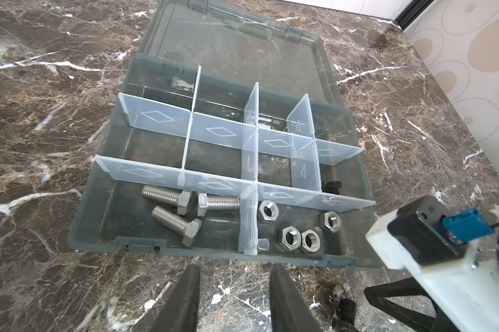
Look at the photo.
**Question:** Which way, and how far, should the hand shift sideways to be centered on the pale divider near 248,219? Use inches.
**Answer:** Right 0.6 in.

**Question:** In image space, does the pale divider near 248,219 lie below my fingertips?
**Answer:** No.

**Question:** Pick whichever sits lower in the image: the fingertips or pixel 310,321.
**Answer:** Pixel 310,321.

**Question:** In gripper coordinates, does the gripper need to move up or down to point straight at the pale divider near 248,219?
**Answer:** Down.

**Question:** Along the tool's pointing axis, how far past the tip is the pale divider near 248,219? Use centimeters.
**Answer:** 9.9 cm.

